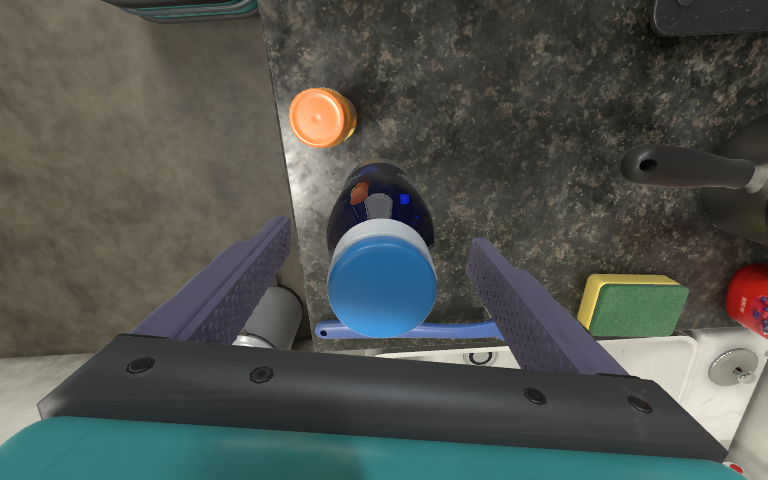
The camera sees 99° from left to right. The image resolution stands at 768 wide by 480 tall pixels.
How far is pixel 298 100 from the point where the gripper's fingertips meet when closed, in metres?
0.110

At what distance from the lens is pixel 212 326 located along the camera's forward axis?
0.104 meters

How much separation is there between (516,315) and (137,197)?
1495mm

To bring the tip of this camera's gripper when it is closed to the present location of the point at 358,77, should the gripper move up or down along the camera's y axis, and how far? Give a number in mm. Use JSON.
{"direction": "up", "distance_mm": 154}

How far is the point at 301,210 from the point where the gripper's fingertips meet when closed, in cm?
16.8

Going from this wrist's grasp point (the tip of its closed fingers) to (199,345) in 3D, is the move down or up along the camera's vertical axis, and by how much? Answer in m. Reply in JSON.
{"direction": "down", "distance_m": 0.020}

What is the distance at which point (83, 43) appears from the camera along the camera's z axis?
1065 mm

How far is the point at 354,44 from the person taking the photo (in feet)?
0.970

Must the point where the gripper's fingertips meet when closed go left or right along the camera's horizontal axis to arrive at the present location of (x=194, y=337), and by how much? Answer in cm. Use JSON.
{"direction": "left", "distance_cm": 5.3}

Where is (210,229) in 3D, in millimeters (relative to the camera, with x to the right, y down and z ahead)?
(-683, -41, 1294)

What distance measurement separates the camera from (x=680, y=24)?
28.0cm

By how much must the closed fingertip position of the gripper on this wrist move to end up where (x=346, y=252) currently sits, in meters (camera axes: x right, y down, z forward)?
(-0.014, 0.002, -0.066)

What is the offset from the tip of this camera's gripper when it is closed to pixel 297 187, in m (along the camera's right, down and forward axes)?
(-0.088, -0.058, 0.132)

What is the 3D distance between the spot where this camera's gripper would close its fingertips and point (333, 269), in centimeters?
6.9

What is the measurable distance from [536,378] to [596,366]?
0.123 feet

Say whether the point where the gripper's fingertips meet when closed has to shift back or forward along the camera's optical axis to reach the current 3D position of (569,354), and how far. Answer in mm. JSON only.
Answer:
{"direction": "back", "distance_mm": 103}

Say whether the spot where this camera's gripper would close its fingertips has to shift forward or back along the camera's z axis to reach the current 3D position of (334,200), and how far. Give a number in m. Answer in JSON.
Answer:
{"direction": "forward", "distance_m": 0.137}

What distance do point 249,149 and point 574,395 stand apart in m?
1.289

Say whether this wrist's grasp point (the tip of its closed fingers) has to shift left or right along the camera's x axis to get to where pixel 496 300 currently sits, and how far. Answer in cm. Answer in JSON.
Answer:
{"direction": "right", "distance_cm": 5.7}

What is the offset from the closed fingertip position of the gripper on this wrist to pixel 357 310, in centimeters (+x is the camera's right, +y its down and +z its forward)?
(-1.0, 2.9, -6.0)
